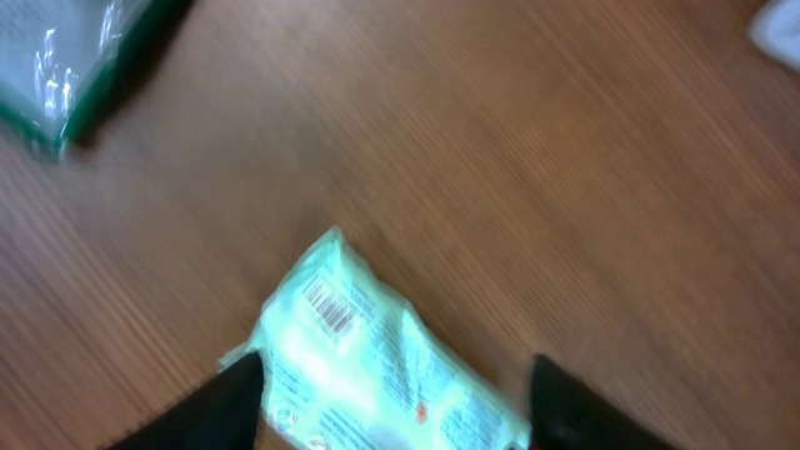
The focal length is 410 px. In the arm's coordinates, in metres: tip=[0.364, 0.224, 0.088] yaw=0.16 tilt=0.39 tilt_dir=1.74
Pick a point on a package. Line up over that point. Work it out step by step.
Package: pixel (370, 388)
Spot straight below the gripper: (397, 289)
Gap right in the picture ~ -0.011 m
Gap up in the picture ~ -0.036 m
Picture right, in the arm's axes = (cos(yaw), sin(yaw)) = (cos(0.16), sin(0.16)) = (0.987, 0.159)
Picture up, in the arm's axes = (-sin(yaw), cos(yaw)) = (-0.159, 0.987)
Move = gap right * picture right + gap up * picture up = -0.011 * (0.987, 0.159) + (-0.036) * (-0.159, 0.987) = (-0.005, -0.037) m
New position = tip + move = (0.364, 0.224) + (-0.005, -0.037) = (0.359, 0.187) m
Distance to move = sqrt((-0.005)**2 + (-0.037)**2) = 0.037 m
Lined up before moving (within 0.02 m)? 0.037 >= 0.02, so no
